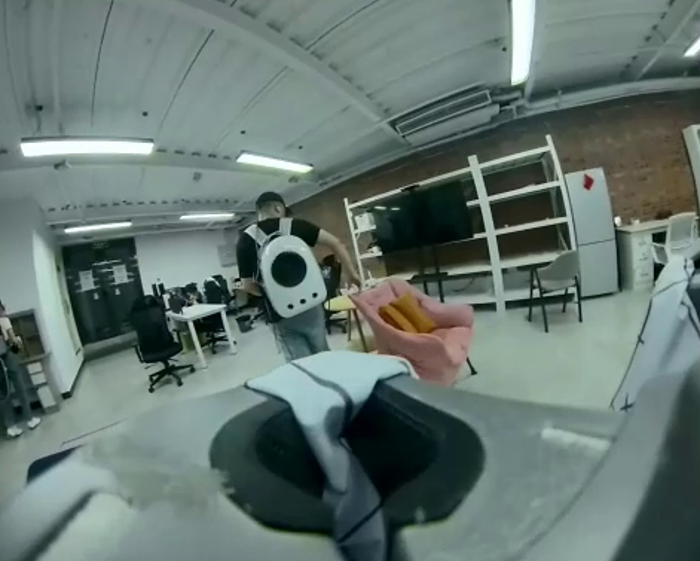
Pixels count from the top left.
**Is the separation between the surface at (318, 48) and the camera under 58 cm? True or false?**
false

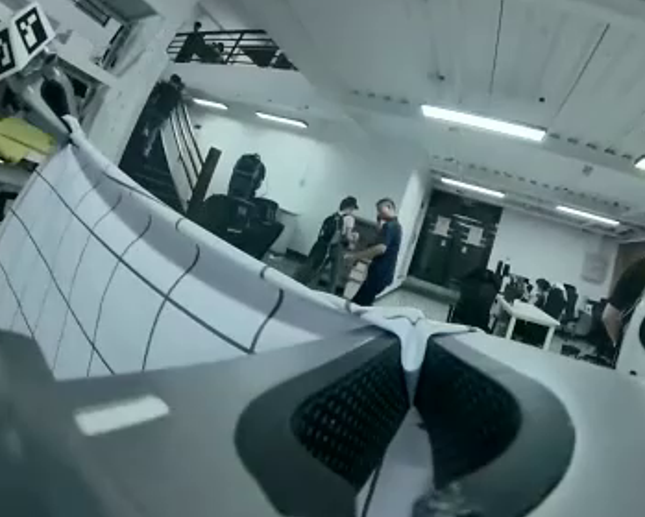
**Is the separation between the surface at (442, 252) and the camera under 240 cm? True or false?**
false

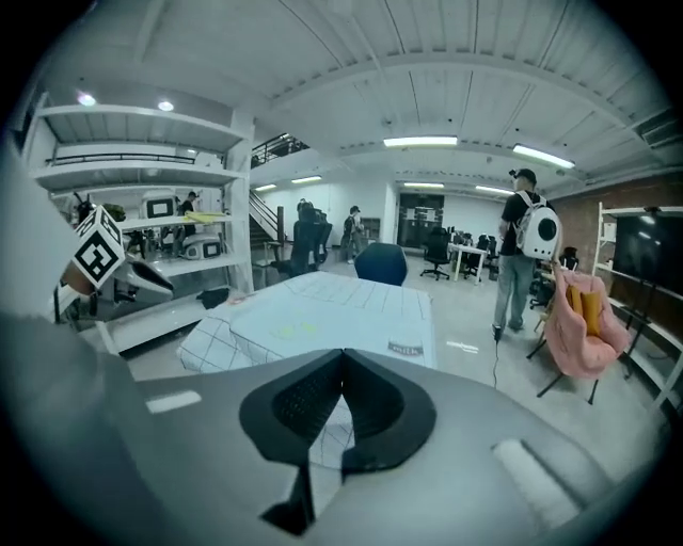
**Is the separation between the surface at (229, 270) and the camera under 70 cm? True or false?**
false

